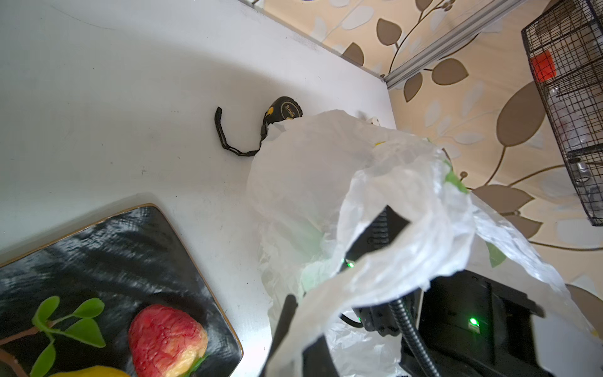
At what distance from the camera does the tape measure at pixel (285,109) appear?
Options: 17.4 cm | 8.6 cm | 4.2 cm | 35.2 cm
35.2 cm
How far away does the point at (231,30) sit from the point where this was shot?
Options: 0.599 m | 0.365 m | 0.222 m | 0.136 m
0.365 m
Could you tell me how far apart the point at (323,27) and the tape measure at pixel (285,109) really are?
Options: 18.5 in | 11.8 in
11.8 in
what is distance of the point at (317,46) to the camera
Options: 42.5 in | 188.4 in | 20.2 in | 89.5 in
20.2 in
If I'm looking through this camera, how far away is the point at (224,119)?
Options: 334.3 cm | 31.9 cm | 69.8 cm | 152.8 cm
31.9 cm
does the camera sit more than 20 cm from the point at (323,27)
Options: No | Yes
Yes
